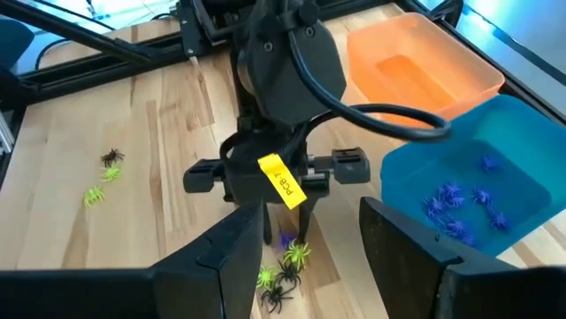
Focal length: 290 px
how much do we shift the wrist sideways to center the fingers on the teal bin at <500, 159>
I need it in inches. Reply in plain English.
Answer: Lining my fingers up with the teal bin at <500, 159> takes a sideways move of 10 in to the right.
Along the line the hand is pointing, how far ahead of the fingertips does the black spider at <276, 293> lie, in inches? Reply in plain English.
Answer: The forward offset of the black spider at <276, 293> from the gripper's fingertips along the tool axis is 5 in.
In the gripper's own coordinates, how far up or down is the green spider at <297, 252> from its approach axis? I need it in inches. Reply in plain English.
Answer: The gripper's vertical error to the green spider at <297, 252>, expressed in its own frame, is 6 in down.
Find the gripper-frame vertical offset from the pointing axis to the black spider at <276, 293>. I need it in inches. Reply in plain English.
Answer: The gripper's vertical error to the black spider at <276, 293>, expressed in its own frame, is 7 in down.
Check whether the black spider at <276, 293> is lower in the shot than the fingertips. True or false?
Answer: True.
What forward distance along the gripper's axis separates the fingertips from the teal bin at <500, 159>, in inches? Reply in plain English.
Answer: Counting only the direction the gripper points, the teal bin at <500, 159> is ahead of the jaw tips by 9 in.
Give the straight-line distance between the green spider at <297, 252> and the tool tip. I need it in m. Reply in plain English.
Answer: Distance from the claw tips to the green spider at <297, 252> is estimated at 0.22 m.
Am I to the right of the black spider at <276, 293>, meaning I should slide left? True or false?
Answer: true
